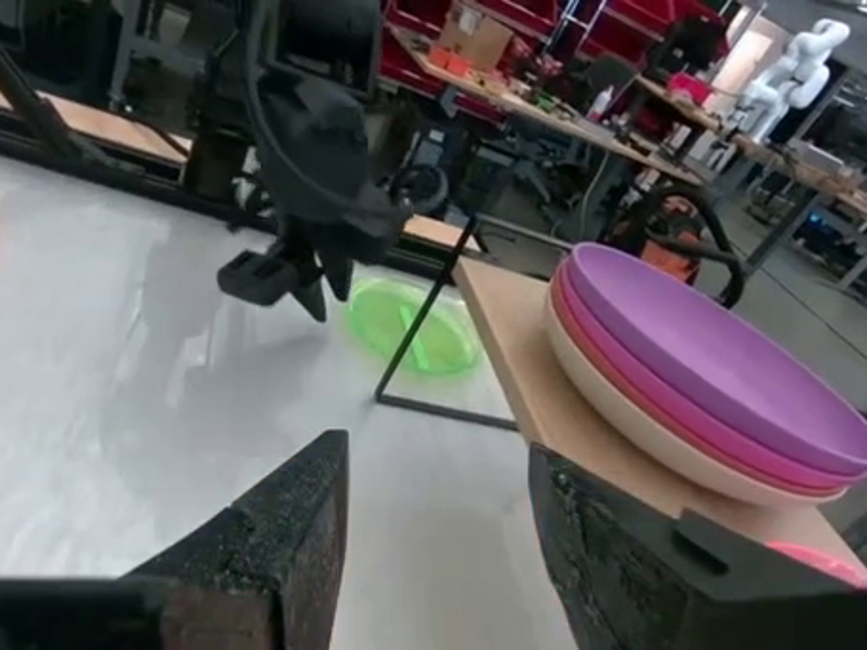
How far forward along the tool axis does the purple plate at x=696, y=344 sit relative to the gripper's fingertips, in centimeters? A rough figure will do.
about 27 centimeters
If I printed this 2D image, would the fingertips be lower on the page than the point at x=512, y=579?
no
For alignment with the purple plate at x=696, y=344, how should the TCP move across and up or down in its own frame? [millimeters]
195 millimeters to the right, then 80 millimeters down
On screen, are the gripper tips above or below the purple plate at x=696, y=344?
below
